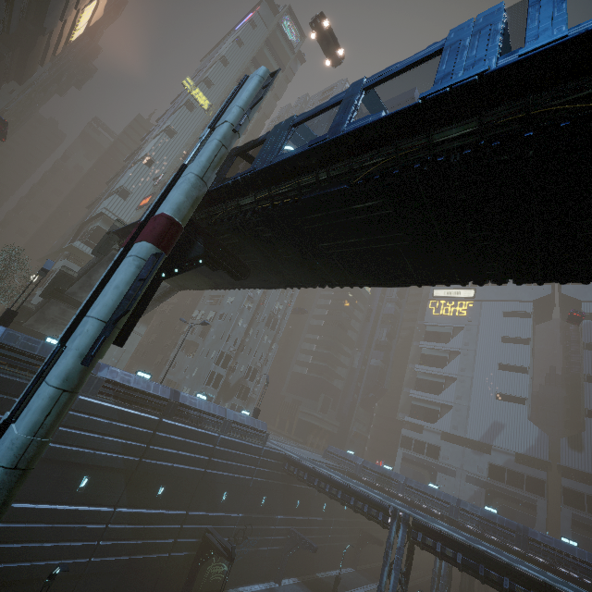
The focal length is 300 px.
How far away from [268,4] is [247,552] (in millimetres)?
86832

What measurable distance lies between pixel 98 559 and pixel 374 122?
1123 inches

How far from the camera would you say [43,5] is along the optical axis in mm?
32438

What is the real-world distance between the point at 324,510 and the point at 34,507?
32100mm

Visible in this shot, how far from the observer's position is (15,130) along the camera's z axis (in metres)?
74.2

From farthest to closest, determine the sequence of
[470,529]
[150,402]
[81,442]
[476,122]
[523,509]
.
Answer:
[523,509], [470,529], [150,402], [81,442], [476,122]

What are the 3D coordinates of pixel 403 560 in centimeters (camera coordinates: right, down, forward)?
(2034, 4985, 5588)

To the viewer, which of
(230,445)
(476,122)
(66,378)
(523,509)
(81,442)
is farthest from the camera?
(523,509)

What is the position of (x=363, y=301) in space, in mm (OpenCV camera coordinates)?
(17327, 1297, 75438)

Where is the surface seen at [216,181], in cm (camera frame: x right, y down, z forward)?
(-314, -454, 1177)

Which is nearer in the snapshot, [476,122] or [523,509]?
[476,122]

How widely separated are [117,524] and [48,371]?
19.2 m

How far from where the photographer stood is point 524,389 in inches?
2184

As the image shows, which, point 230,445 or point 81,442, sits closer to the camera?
point 81,442

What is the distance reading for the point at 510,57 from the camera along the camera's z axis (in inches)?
213

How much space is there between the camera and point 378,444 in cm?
7894

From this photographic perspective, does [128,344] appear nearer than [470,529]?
No

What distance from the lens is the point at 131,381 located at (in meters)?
21.4

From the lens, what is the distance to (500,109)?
16.2 feet

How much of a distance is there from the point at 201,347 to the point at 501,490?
55.7 m

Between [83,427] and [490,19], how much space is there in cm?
2567

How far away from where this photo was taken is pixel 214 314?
48.2 m

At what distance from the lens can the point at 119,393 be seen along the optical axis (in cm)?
2056
